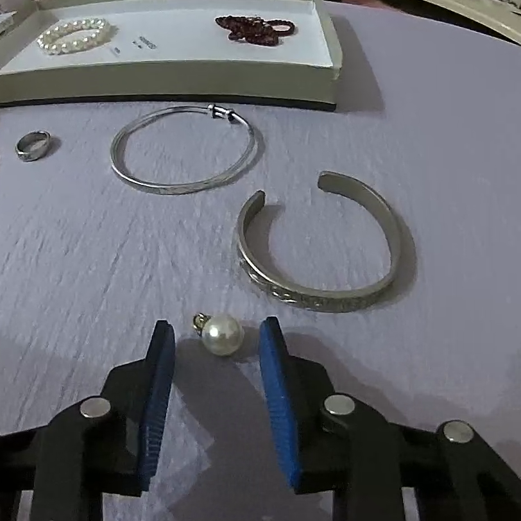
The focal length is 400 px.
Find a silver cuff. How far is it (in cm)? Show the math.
Pixel: (216, 111)
Edge pixels: (110, 152), (256, 146)
Size in pixels = √((256 − 110)² + (152 − 146)²) = 146 px
Physical size ≈ 7.6 cm
Distance = focal length × physical size ÷ size in pixels = 400 × 7.6 ÷ 146 = 20.8 cm
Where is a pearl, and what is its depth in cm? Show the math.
Pixel: (219, 332)
Edge pixels: (199, 335), (243, 335)
Size in pixels = 243 − 199 = 44 px
Physical size ≈ 1.4 cm
Distance = focal length × physical size ÷ size in pixels = 400 × 1.4 ÷ 44 = 12.7 cm
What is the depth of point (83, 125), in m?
0.219
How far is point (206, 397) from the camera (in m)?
0.118
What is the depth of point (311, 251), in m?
0.155
